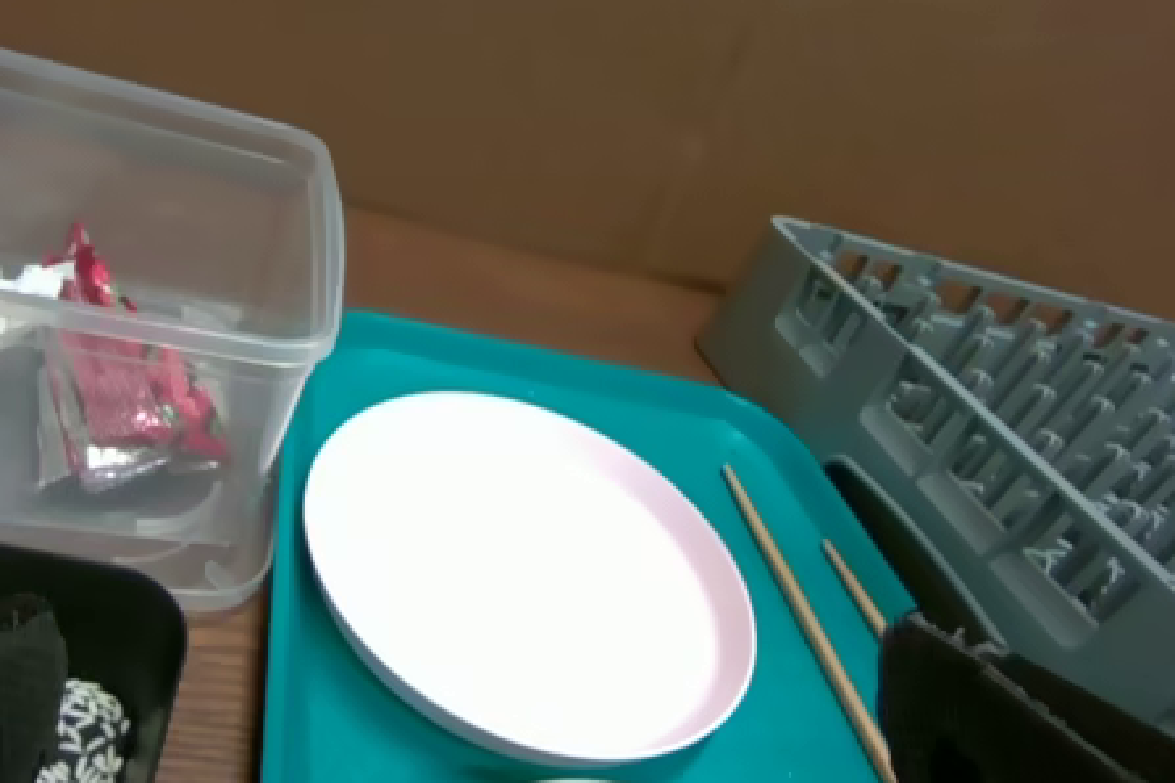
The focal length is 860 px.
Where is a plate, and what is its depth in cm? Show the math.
Location: (529, 574)
Edge pixels: (322, 452), (730, 711)
Size in the image = sqrt((730 - 322)^2 + (711 - 452)^2) = 483 px
Physical size: about 18.0 cm
Distance from the camera = focal length * physical size / size in the image = 860 * 18.0 / 483 = 32.0 cm
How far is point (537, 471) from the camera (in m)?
0.403
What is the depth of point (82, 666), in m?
0.247
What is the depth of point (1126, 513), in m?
0.540
